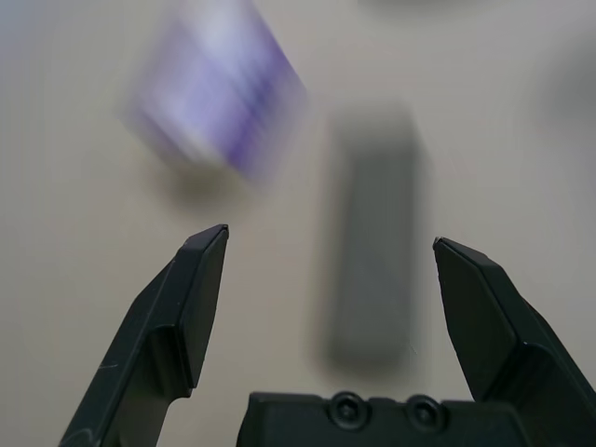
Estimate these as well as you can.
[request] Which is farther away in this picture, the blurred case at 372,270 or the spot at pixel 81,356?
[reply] the spot at pixel 81,356
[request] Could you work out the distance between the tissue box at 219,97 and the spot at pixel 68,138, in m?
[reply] 0.302 m
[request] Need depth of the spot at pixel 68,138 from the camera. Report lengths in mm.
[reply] 467 mm
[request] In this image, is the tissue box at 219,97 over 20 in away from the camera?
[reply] no
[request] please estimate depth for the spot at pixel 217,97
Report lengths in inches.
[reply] 10.9 in
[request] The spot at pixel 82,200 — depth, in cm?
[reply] 41.0 cm
